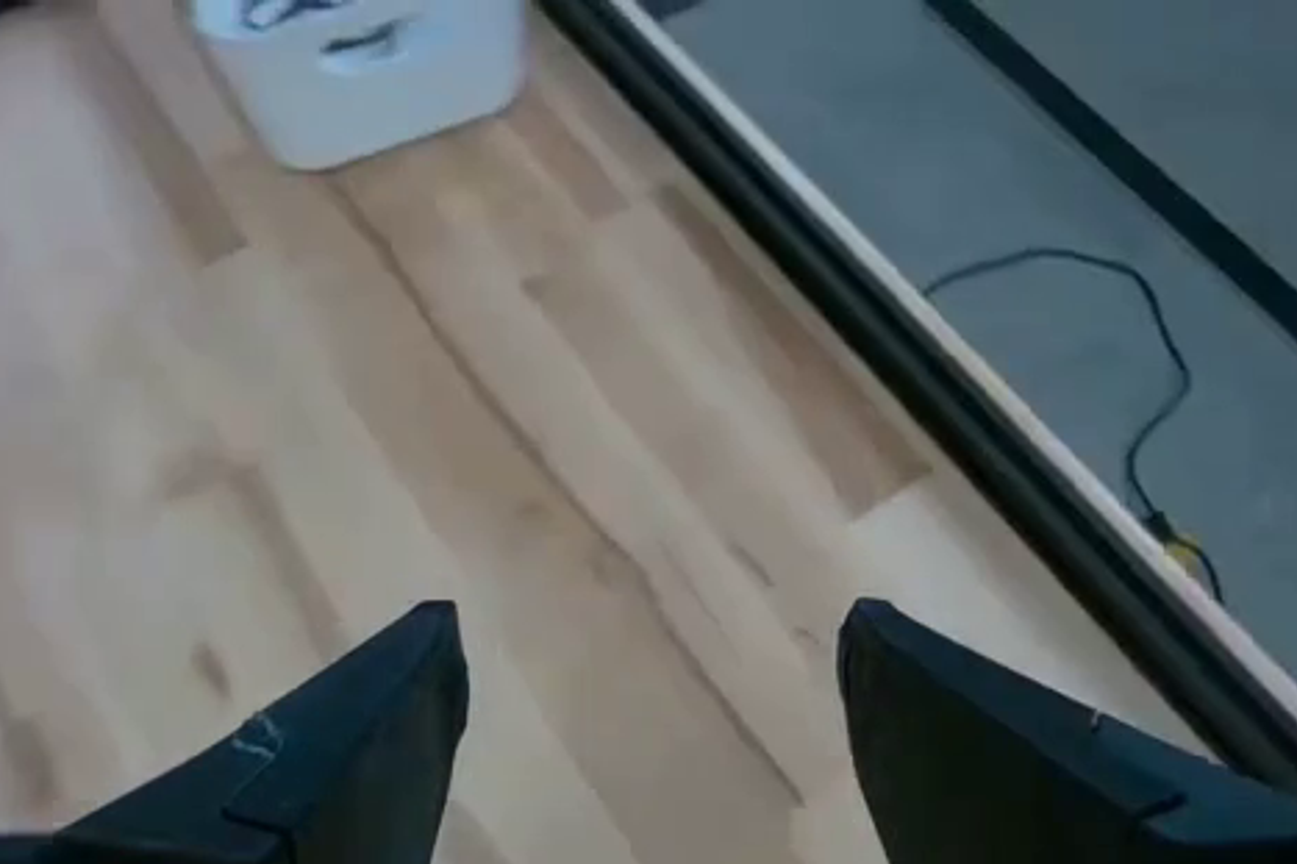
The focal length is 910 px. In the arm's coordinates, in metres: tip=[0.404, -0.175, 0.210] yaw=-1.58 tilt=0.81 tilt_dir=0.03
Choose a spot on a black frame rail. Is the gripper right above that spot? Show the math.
Black frame rail: at (1226, 704)
Going straight down, the gripper lands at: (638, 829)
Error right in the image ~ 0.201 m
Error up in the image ~ 0.038 m
Image right, in the arm's axes = (cos(yaw), sin(yaw)) = (cos(-1.58), sin(-1.58)) = (-0.009, -1.000)
Image up, in the arm's axes = (-sin(yaw), cos(yaw)) = (1.000, -0.009)
Move = error right * image right + error up * image up = 0.201 * (-0.009, -1.000) + 0.038 * (1.000, -0.009) = (0.036, -0.201) m
Target = tip + move = (0.404, -0.175) + (0.036, -0.201) = (0.440, -0.376) m
Length of the move = sqrt(0.036**2 + (-0.201)**2) = 0.204 m
Lined up (within 0.02 m)? 0.204 >= 0.02, so no
